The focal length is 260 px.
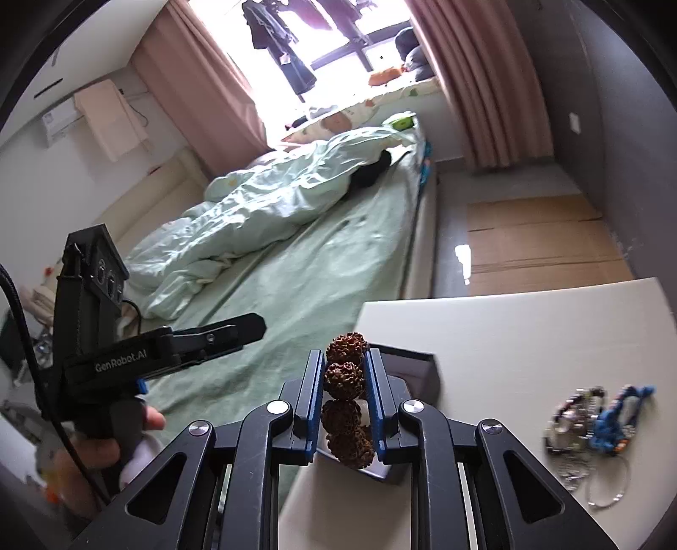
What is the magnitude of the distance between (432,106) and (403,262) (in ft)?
4.162

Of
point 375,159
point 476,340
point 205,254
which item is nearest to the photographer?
point 476,340

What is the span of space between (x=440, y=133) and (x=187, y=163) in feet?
7.001

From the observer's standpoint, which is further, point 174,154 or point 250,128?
point 174,154

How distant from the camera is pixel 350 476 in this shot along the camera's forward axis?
0.206 m

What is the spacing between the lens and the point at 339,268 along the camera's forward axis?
1.550 ft

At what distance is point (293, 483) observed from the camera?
225 millimetres

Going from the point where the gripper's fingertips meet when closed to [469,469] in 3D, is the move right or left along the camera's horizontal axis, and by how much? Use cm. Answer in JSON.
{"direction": "right", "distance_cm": 3.7}

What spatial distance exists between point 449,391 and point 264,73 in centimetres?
260.2

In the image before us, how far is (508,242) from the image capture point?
882 mm

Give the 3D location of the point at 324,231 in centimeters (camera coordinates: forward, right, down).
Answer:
(60.6, -4.1, -14.1)

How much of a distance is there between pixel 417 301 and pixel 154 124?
2714 millimetres

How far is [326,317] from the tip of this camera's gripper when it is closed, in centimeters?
26.2

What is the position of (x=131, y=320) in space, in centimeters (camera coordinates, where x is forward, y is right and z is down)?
(96.2, -102.4, 14.4)

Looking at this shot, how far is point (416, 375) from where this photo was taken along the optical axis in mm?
203

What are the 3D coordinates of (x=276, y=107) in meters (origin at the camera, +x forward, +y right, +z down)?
(1.973, -0.615, -1.743)

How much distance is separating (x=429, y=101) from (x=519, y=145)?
58.7 cm

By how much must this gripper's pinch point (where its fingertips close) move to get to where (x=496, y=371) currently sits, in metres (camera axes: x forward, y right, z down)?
(0.087, 0.151, 0.042)

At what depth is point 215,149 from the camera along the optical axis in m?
1.765

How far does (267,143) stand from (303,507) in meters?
1.934

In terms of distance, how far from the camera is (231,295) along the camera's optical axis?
595mm

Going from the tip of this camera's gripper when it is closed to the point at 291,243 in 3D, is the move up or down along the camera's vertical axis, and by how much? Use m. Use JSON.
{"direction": "up", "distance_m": 0.156}

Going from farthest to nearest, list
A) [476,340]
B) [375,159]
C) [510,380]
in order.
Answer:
[375,159], [476,340], [510,380]

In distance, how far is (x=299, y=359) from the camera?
13.89 inches

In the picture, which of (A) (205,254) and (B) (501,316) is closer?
(B) (501,316)

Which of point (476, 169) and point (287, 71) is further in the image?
point (287, 71)

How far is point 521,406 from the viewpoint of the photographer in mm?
178
